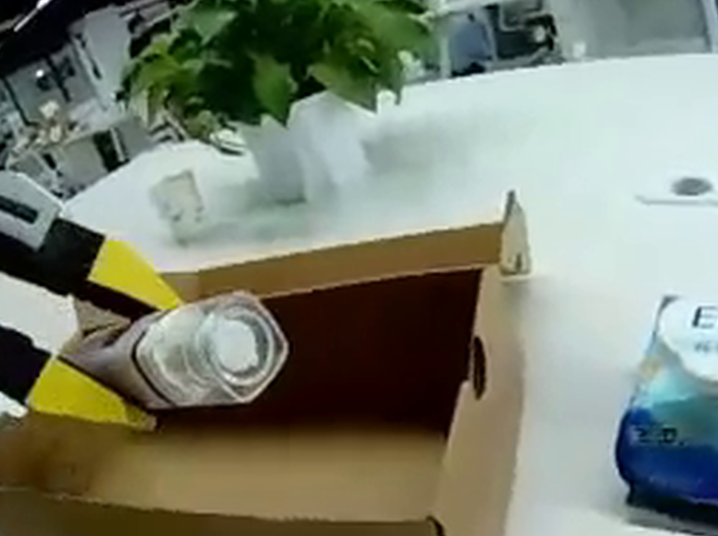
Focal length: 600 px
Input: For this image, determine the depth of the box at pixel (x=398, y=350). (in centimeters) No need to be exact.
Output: 32
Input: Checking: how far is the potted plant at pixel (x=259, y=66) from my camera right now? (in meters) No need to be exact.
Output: 0.59
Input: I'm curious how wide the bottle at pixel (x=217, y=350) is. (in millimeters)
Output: 31
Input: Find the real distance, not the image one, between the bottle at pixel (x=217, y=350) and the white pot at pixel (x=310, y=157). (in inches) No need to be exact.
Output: 23
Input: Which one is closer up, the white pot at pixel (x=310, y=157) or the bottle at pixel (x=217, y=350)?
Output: bottle
